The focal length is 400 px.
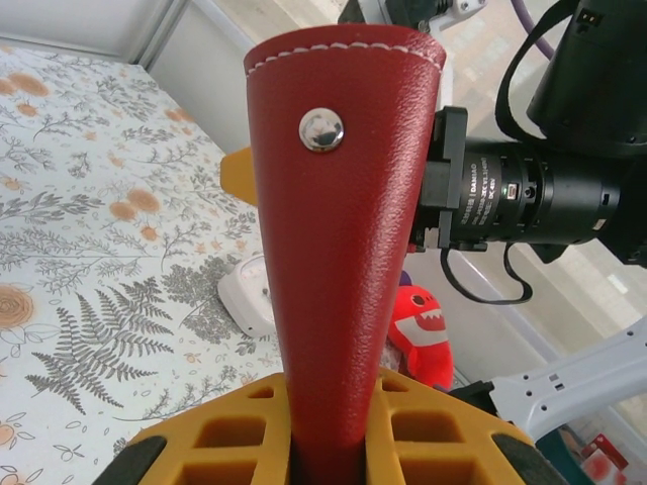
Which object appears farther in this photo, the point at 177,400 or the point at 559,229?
the point at 177,400

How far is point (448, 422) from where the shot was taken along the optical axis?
0.223ft

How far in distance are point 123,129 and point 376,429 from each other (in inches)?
23.96

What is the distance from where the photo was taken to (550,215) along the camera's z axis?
0.20 metres

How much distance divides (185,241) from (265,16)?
1.619ft

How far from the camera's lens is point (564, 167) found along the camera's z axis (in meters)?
0.20

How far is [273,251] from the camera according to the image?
63 mm

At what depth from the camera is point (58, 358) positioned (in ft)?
1.01

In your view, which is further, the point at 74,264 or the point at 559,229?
the point at 74,264

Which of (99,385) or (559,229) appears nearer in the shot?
(559,229)

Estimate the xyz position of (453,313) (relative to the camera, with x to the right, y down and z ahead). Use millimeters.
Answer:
(267, 141, 790)

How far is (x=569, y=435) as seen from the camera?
2.606ft

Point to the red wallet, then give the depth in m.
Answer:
(340, 253), 0.058 m

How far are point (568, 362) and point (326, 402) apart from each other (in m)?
0.45

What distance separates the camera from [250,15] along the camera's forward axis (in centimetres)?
74.9

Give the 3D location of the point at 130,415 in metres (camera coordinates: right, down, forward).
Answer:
(-0.151, 0.139, 0.316)

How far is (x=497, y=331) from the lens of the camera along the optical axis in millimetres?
768

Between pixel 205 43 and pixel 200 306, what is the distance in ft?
1.88
